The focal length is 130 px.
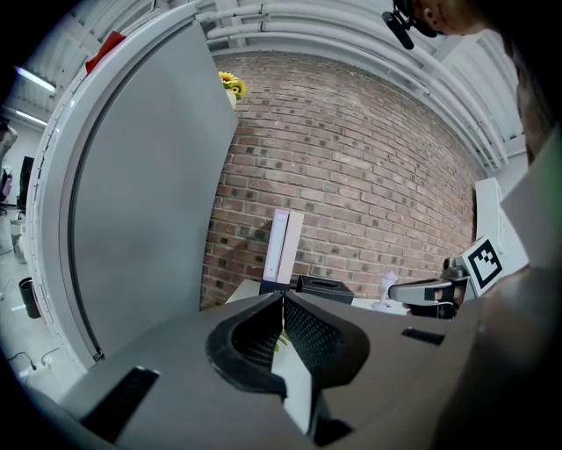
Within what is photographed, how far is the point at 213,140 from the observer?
16.67 inches

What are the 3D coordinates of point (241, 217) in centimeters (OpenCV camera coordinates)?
(-19.1, -3.5, 62.0)

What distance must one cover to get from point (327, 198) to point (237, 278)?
59.1 cm

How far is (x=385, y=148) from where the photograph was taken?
0.617 meters

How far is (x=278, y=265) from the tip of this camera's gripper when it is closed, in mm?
260

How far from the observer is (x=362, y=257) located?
0.609m

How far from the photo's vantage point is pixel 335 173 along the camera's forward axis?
0.619 m

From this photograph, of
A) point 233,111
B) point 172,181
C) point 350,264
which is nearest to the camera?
point 172,181

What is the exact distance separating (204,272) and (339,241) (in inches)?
27.80

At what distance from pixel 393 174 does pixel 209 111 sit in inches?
37.62

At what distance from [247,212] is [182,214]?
29.9 cm

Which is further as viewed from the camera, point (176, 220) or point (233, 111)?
point (233, 111)

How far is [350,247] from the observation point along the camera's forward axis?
612 millimetres

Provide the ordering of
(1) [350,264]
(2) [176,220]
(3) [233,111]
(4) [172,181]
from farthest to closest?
(1) [350,264], (3) [233,111], (2) [176,220], (4) [172,181]

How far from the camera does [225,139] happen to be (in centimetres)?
49.7

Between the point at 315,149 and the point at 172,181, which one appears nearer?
the point at 172,181

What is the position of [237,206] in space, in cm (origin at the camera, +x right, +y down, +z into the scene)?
(-20.9, -8.7, 62.1)

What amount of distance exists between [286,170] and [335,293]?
1.900 ft

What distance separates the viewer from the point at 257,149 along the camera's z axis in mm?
627

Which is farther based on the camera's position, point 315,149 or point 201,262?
point 315,149

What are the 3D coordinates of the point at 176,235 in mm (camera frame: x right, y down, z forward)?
(-326, 32, 350)

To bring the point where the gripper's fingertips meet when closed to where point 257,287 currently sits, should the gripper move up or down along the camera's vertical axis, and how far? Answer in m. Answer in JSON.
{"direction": "down", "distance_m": 0.226}

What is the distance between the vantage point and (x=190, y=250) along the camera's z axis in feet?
1.426

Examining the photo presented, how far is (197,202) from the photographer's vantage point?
43.1 cm

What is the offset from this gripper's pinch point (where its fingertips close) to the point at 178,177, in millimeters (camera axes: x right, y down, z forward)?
(-301, -191, 203)

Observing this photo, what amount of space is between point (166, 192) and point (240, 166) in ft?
1.358

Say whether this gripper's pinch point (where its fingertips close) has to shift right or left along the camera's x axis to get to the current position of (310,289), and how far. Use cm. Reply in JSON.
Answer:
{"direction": "right", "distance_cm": 9.7}
